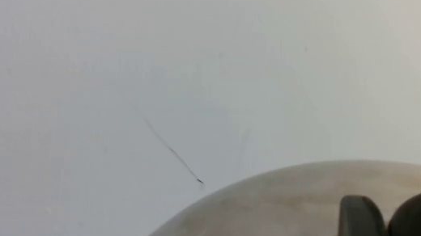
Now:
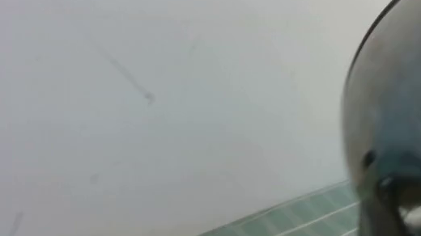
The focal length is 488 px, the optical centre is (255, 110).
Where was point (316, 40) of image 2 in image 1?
[371, 128]
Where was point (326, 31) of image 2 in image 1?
[382, 120]
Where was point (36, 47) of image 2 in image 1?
[110, 140]
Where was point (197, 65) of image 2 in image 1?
[254, 154]
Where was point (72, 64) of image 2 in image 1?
[140, 154]
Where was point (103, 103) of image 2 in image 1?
[166, 190]
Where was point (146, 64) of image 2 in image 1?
[207, 153]
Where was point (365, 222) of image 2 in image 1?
on the gripper
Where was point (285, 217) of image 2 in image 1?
out of view
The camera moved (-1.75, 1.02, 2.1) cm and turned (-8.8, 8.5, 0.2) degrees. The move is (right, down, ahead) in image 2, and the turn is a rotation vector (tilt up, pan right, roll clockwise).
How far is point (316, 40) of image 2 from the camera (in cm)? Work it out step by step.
Match in image 1: (371, 128)
Lens distortion: small
Corrected for the turn = (371, 128) rotated by (8.8, -8.5, -0.2) degrees = (297, 53)
Shift in x = 297 - 316 = -19 px
Pixels from centre = 297 - 255 = 42 px
Depth = (focal length * move right - pixels from centre * move ahead) / shift = (488 * (-1.75) - 42 * 2.1) / (-19) = (-854 - 88.2) / (-19) = -942.2 / (-19) = 49.6 cm
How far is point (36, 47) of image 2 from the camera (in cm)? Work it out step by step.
Match in image 1: (110, 140)
Lens distortion: small
Corrected for the turn = (110, 140) rotated by (8.8, -8.5, -0.2) degrees = (26, 65)
Shift in y = 65 - 47 = 18 px
Pixels from centre = 65 - 110 = -45 px
Depth = (focal length * move down - pixels from centre * move ahead) / shift = (488 * 1.02 - (-45) * 2.1) / 18 = (497.76 - (-94.5)) / 18 = 592.26 / 18 = 32.9 cm
